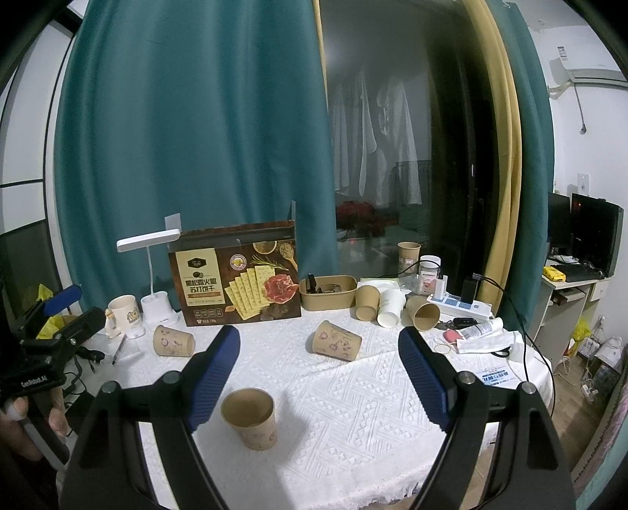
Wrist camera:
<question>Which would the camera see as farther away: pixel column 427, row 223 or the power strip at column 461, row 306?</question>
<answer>pixel column 427, row 223</answer>
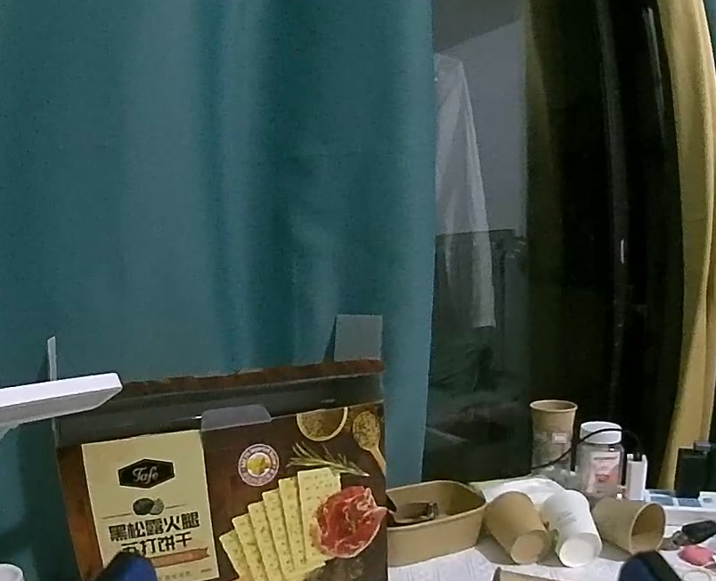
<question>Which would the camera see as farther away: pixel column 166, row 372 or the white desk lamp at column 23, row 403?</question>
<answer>pixel column 166, row 372</answer>
